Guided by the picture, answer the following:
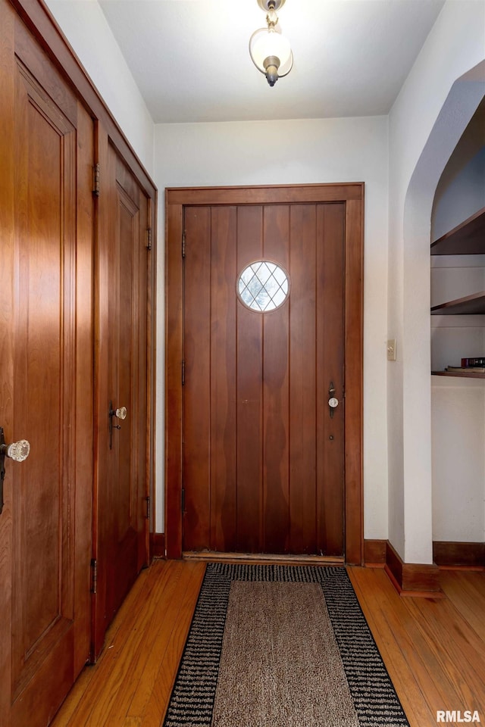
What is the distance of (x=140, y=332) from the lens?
2094 millimetres

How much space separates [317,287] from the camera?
87.3 inches

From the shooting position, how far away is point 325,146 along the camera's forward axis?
2.20 meters

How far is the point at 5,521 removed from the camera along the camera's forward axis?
0.98 m

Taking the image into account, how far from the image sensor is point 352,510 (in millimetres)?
2180

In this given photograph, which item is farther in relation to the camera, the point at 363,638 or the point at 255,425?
the point at 255,425

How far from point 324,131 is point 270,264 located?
82cm

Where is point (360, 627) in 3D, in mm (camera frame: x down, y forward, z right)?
(1156, 1672, 516)

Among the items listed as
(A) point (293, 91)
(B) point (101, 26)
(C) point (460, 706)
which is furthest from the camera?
(A) point (293, 91)

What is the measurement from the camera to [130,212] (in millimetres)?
1918

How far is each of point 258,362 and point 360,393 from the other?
61 centimetres

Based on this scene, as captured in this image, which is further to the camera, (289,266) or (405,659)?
(289,266)

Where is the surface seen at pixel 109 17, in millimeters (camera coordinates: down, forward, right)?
(-1406, 1549, -540)

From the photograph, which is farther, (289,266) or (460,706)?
(289,266)

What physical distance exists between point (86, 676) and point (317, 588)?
1.11 m

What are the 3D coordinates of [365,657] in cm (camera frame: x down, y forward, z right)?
(115, 150, 48)

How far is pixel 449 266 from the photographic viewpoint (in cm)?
213

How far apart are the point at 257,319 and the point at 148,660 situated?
65.6 inches

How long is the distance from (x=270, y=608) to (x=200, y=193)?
7.32 ft

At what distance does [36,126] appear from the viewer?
112 cm

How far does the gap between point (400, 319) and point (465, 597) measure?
4.66 ft

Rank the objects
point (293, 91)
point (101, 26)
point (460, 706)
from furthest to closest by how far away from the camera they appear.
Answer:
1. point (293, 91)
2. point (101, 26)
3. point (460, 706)

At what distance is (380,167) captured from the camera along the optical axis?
7.20 ft
